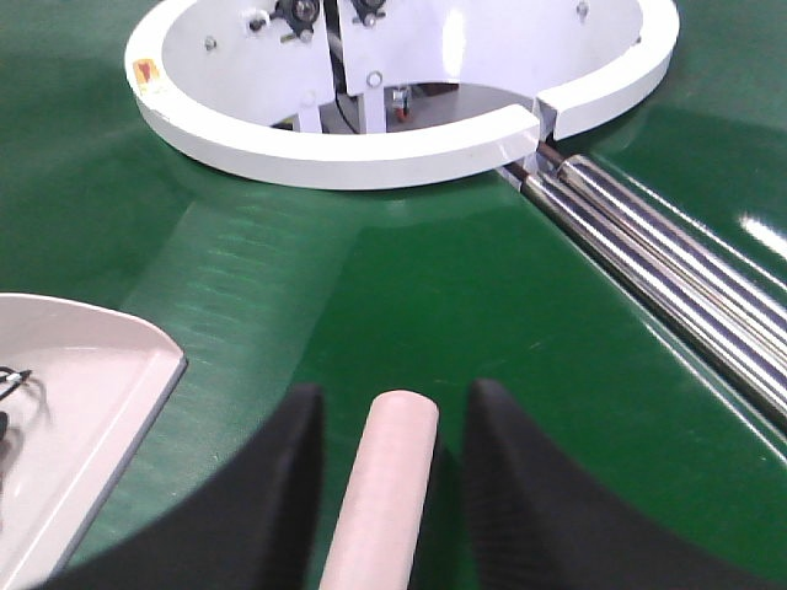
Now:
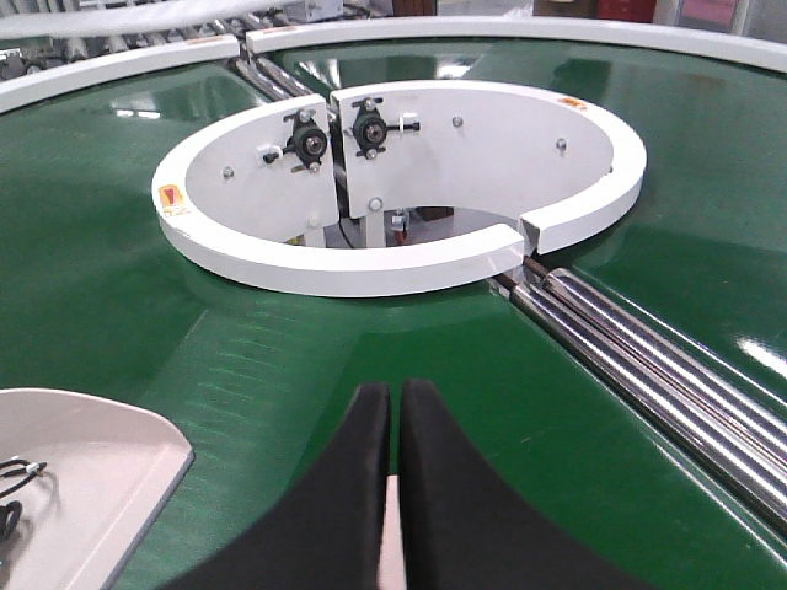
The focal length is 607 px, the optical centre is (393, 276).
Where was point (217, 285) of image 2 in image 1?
[202, 175]
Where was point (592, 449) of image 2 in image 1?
[604, 355]
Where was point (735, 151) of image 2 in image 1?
[775, 19]
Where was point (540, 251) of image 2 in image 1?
[556, 136]
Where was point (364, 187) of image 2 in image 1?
[362, 59]
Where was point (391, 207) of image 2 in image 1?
[392, 82]
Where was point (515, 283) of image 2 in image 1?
[527, 172]
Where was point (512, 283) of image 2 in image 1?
[524, 172]
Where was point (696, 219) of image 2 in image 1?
[728, 98]
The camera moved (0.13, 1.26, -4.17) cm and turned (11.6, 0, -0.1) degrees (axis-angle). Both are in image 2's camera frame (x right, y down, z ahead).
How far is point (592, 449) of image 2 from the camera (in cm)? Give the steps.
Match in image 1: (604, 355)
Lens distortion: small
Without the rotation = (604, 355) rotated by (-11.6, 0, 0.1) degrees = (614, 486)
Shift in y = 486 - 449 = 37 px
Pixels from centre = 486 - 276 = 210 px
Depth = (focal length * move down - pixels from centre * move ahead) / shift = (607 * 1.26 - 210 * (-4.17)) / 37 = (764.82 - (-875.7)) / 37 = 1640.52 / 37 = 44.3 cm
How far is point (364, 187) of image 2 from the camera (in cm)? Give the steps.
Match in image 1: (362, 59)
Lens distortion: small
Without the rotation = (362, 59) rotated by (-11.6, 0, 0.1) degrees = (364, 190)
Shift in y = 190 - 187 = 3 px, too small to triangulate
Estimated depth ~ 112.6 cm
